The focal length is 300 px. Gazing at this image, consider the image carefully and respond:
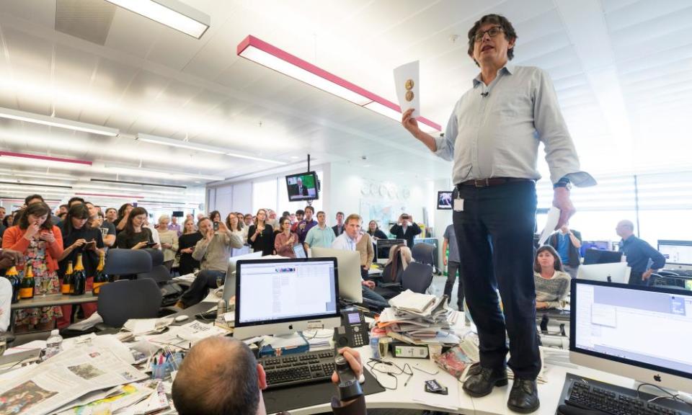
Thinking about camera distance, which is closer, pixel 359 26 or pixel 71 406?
pixel 71 406

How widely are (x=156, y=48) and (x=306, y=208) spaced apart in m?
4.11

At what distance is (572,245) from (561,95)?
8.66 feet

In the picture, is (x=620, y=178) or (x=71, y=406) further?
(x=620, y=178)

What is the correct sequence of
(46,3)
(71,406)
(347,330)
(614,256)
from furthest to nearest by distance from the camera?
(614,256)
(46,3)
(347,330)
(71,406)

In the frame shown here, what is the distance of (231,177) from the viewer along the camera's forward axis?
11.6 meters

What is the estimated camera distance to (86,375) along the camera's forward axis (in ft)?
3.95

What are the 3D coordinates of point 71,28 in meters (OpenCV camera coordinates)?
(-2.50, -1.63, 2.76)

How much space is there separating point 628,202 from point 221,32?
10.6 metres

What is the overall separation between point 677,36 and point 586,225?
7.91 metres

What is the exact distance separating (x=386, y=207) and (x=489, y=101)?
8.81 metres

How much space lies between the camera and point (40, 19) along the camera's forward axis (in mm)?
2639

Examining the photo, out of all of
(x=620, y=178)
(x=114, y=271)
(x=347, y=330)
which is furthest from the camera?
(x=620, y=178)

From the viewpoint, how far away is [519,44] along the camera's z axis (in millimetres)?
2908

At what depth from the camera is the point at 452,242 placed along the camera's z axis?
17.4 feet

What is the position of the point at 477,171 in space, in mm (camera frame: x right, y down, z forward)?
(527, -146, 1215)

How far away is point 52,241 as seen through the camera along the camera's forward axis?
9.63 ft

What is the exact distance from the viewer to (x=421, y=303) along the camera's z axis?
1.62 m

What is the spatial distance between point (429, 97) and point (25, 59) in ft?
15.6

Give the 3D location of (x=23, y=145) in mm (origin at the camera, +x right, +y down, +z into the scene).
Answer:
(-7496, -1449, 7043)

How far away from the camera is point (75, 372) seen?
1209 mm

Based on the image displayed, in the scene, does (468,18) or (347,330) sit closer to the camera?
(347,330)

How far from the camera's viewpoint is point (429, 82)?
12.3 ft
